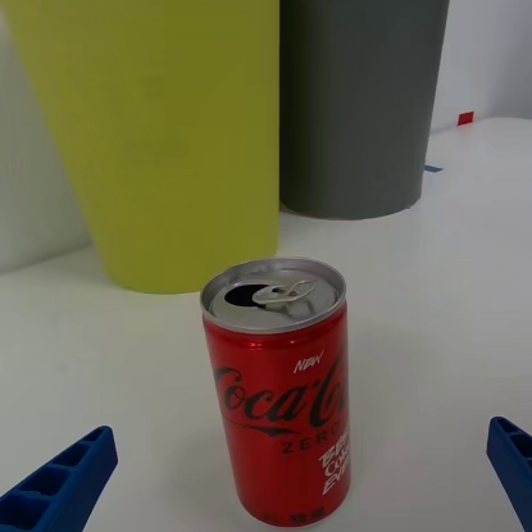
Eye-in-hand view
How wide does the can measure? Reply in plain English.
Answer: My estimate is 0.049 metres.
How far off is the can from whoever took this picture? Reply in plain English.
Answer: The depth is 0.170 metres.
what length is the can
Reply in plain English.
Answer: I'd put the can at 0.110 metres.
